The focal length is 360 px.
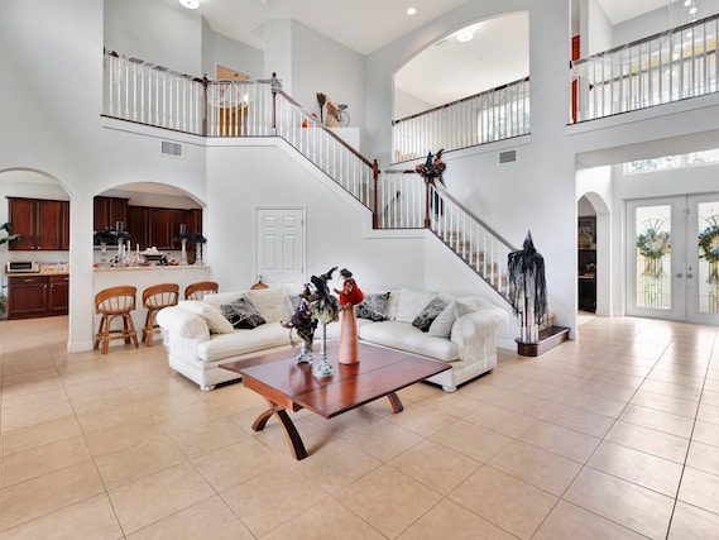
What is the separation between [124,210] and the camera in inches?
336

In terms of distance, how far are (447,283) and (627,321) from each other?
412 centimetres

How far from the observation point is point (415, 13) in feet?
24.9

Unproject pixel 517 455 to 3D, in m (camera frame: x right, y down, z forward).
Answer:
(1.10, 1.29, 2.52)

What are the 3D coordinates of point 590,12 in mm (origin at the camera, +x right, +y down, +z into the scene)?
(4178, -4656, 6529)

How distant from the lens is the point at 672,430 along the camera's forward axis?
2858 millimetres

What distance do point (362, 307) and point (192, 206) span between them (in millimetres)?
6734

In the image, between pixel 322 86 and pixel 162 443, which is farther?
pixel 322 86

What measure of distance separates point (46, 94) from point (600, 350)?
339 inches

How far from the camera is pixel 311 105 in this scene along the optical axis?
835 centimetres

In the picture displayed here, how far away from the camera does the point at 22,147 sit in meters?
4.89

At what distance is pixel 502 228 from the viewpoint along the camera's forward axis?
6822 mm

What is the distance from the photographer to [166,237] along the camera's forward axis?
9.28 meters

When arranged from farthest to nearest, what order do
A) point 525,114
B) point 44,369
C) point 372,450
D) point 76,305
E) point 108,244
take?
point 108,244, point 525,114, point 76,305, point 44,369, point 372,450

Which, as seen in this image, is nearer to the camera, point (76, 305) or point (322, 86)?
point (76, 305)

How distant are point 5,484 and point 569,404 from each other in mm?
4284

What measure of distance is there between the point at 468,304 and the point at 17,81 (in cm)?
655

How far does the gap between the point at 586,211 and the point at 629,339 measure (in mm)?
3977

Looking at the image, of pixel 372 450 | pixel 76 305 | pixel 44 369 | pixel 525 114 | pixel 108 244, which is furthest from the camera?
pixel 108 244

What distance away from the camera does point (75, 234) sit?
530cm

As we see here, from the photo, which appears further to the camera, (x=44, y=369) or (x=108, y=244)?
(x=108, y=244)

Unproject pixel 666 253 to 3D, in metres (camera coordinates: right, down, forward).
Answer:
(6.17, -0.33, 7.25)

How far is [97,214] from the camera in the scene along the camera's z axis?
826 centimetres
